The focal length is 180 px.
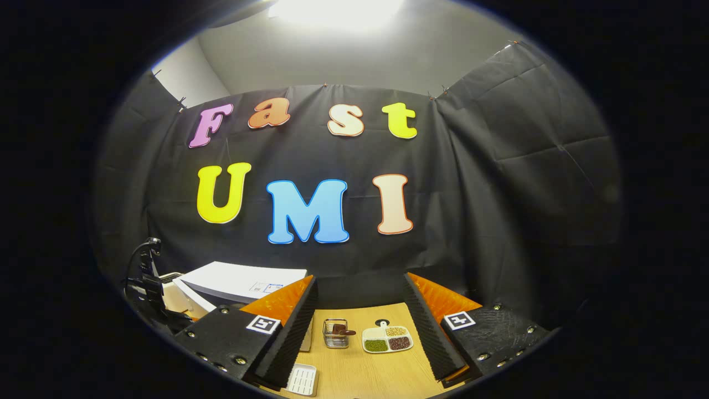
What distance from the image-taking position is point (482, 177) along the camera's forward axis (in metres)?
0.66

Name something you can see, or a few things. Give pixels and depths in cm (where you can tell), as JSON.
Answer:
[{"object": "basket", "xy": [334, 333], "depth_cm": 38.3}, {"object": "dish", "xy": [387, 339]}, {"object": "white ribbed rectangular tray", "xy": [303, 379]}, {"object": "oven", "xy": [244, 280], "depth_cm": 42.5}]

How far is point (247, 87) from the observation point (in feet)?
3.91

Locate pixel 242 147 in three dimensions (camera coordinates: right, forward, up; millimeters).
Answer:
(-525, 656, 292)

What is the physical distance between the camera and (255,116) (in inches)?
26.85

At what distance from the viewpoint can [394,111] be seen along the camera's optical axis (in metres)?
0.85

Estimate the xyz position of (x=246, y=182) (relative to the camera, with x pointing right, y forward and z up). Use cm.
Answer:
(-46.9, 65.2, 10.2)

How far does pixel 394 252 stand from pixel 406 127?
71.5cm

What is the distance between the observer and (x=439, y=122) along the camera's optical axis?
85.6 centimetres

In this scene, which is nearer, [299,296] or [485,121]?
[299,296]

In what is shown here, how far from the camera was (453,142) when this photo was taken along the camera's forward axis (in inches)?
31.65

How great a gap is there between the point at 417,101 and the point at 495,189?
74.7 cm

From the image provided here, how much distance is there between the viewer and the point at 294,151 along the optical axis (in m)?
0.72

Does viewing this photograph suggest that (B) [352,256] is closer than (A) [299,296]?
No

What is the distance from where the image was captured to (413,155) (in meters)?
0.82

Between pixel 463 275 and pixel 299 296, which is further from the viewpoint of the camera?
pixel 463 275

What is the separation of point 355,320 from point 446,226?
62.1 centimetres

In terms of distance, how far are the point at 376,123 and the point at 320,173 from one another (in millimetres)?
420
